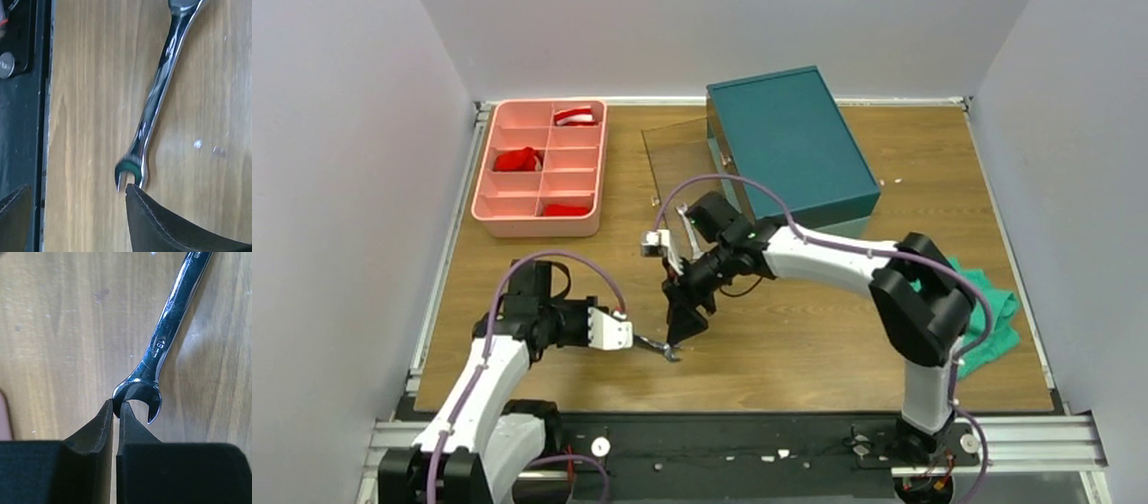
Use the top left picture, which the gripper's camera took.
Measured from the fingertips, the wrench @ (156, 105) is 4.0 inches away.
